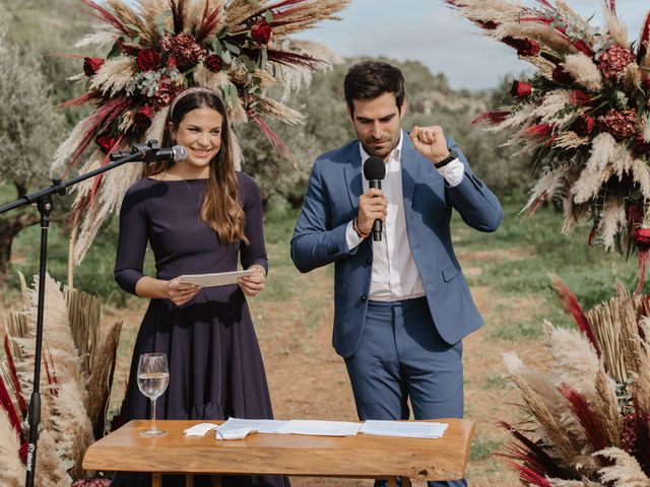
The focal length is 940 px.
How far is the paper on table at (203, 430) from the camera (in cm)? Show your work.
Opposite edges: (184, 434), (218, 425)
True span ≈ 13.8 cm
Apparent span = √((218 - 184)² + (434 - 425)²) = 35 px
Depth = focal length × true span / apparent span = 940 × 13.8 / 35 = 370.6 cm
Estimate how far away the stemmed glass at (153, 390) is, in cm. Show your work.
Opposite edges: (153, 352), (153, 436)
True span ≈ 31.9 cm
Apparent span = 436 - 352 = 84 px
Depth = focal length × true span / apparent span = 940 × 31.9 / 84 = 357.0 cm
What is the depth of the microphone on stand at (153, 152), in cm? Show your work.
Opposite edges: (110, 156), (187, 153)
True span ≈ 32.2 cm
Apparent span = √((187 - 110)² + (156 - 153)²) = 77 px
Depth = focal length × true span / apparent span = 940 × 32.2 / 77 = 393.1 cm
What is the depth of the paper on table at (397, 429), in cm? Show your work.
Opposite edges: (360, 427), (445, 431)
True span ≈ 32.3 cm
Apparent span = √((445 - 360)² + (431 - 427)²) = 85 px
Depth = focal length × true span / apparent span = 940 × 32.3 / 85 = 357.2 cm
